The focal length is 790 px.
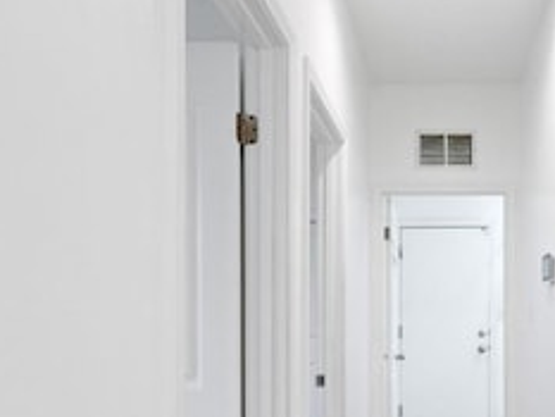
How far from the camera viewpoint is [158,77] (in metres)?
1.31

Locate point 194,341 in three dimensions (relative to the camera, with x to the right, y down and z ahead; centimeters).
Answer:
(-23, 39, 233)

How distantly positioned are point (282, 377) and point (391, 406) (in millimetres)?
3758

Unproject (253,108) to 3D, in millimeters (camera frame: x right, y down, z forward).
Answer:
(-54, -279, 2400)

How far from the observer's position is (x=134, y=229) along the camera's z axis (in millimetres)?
1219

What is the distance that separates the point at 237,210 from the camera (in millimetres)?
2355

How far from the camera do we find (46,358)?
954mm

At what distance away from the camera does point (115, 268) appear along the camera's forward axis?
1150 mm

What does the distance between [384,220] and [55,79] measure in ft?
13.4

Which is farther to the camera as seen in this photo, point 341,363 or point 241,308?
point 341,363

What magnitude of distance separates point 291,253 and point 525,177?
2.46 metres

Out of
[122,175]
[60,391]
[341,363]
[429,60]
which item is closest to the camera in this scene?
[60,391]

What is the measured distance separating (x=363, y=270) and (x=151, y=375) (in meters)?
3.37

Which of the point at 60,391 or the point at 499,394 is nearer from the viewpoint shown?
the point at 60,391

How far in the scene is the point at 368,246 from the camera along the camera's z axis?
474cm

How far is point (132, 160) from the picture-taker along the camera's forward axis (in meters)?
1.22

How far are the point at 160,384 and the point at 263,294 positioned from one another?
105 cm

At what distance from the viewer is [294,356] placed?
2.39m

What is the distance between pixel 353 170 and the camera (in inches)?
167

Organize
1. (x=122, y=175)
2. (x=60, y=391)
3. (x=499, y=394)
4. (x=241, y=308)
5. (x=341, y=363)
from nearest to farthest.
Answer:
(x=60, y=391) → (x=122, y=175) → (x=241, y=308) → (x=341, y=363) → (x=499, y=394)

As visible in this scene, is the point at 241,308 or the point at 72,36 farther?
the point at 241,308

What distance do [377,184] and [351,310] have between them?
0.97m

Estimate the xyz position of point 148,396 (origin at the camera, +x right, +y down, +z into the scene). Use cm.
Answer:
(-19, 29, 124)
